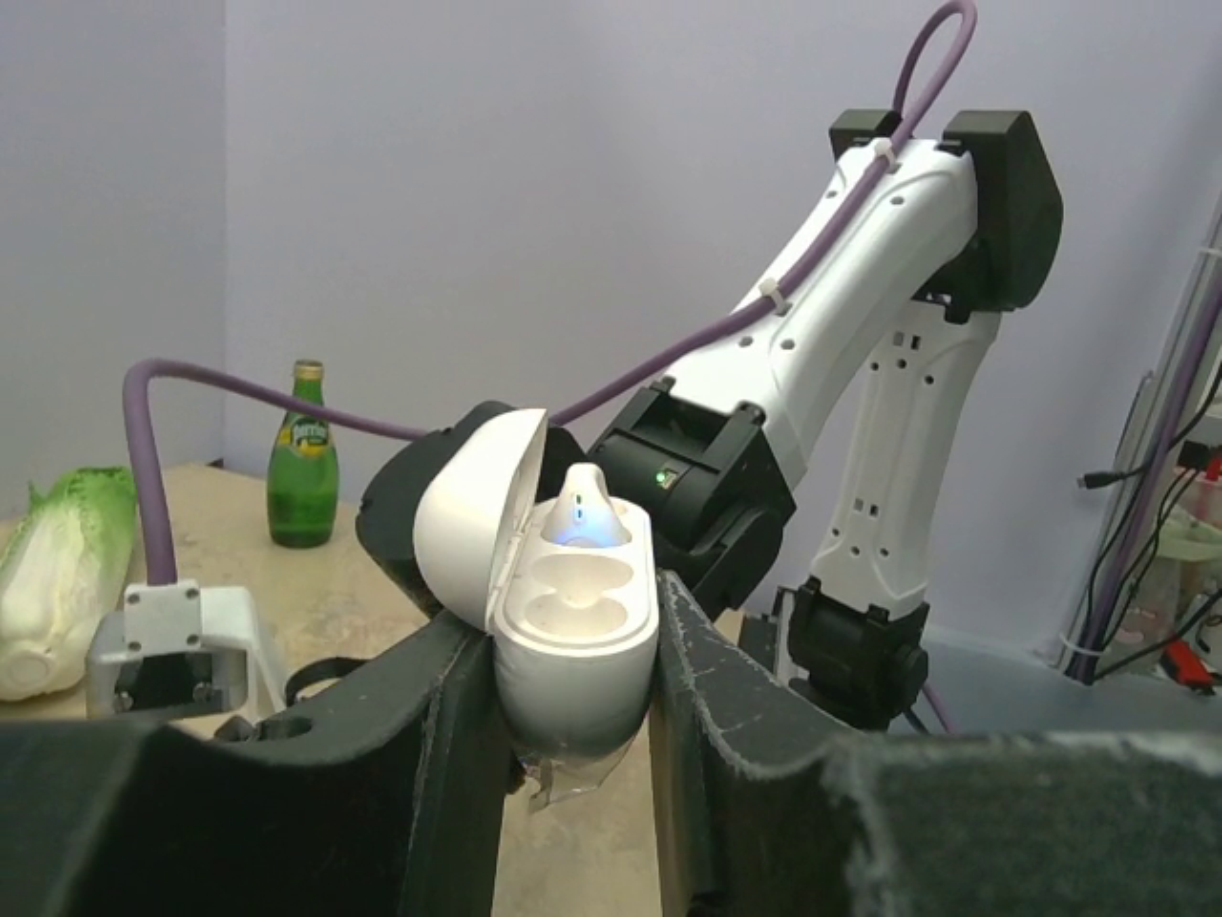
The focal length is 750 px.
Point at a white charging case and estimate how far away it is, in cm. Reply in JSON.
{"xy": [566, 606], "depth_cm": 10.6}
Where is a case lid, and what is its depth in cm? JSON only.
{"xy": [472, 514], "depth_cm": 10.2}
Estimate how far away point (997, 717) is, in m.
0.648
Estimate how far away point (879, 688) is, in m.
0.480
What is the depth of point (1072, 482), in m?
0.727
